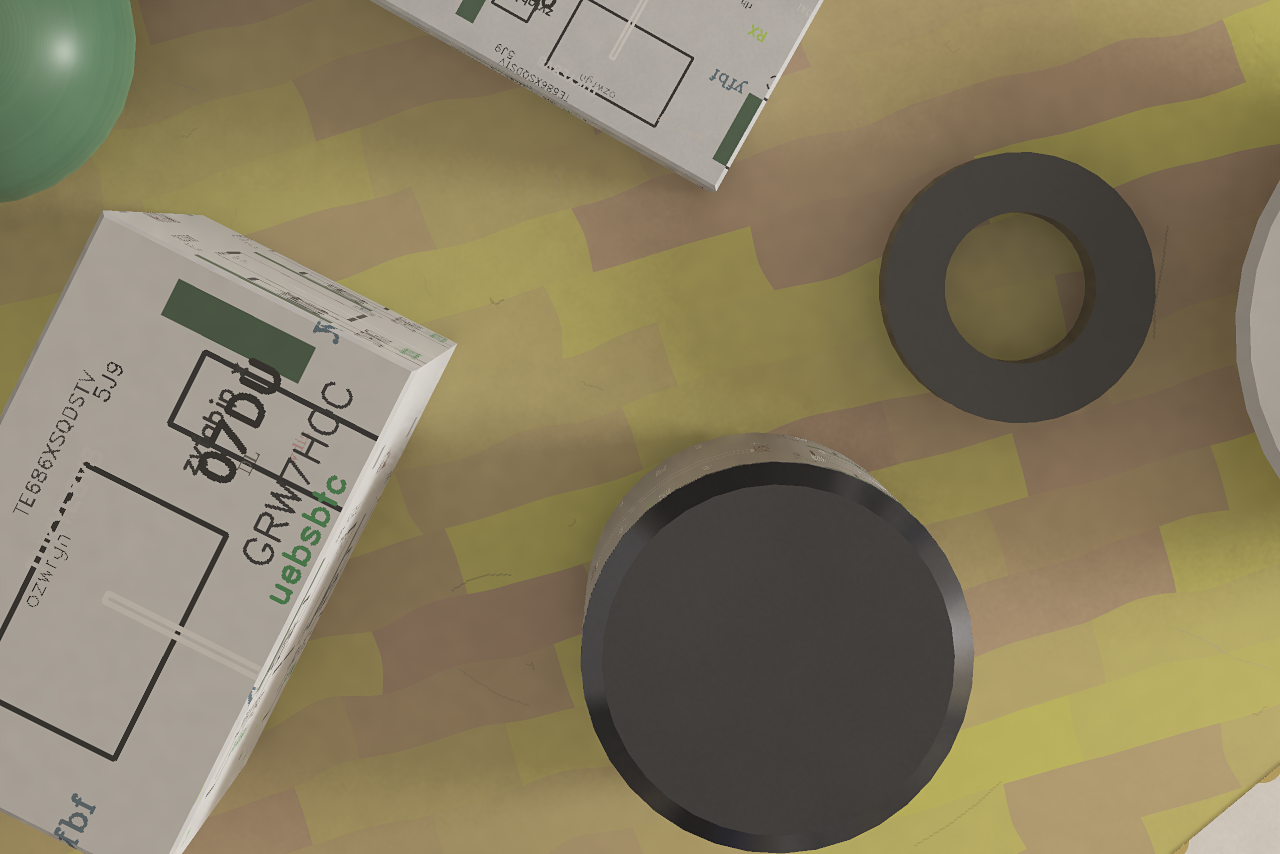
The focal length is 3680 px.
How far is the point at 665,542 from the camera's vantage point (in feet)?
2.249

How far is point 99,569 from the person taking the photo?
64.0cm

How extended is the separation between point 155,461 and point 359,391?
38mm

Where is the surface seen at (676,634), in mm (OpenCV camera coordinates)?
(7, 39, 686)

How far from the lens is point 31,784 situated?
64.2cm

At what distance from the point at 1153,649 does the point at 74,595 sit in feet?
0.862

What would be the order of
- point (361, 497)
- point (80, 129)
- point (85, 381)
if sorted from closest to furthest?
point (85, 381) < point (361, 497) < point (80, 129)

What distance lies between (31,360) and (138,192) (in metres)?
0.158

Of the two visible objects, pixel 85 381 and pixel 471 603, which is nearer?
pixel 85 381

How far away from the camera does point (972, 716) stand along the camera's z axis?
79.8 centimetres

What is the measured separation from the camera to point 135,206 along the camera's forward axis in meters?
0.791

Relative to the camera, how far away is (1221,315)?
79.4cm

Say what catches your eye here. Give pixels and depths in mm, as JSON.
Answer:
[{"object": "can", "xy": [772, 645], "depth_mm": 686}]

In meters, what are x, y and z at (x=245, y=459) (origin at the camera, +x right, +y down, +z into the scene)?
(-0.069, 0.006, 0.640)

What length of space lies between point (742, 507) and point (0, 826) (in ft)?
0.680

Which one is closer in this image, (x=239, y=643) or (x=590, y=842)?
(x=239, y=643)

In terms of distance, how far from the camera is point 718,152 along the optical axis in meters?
0.751

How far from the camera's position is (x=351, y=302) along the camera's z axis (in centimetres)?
74.4
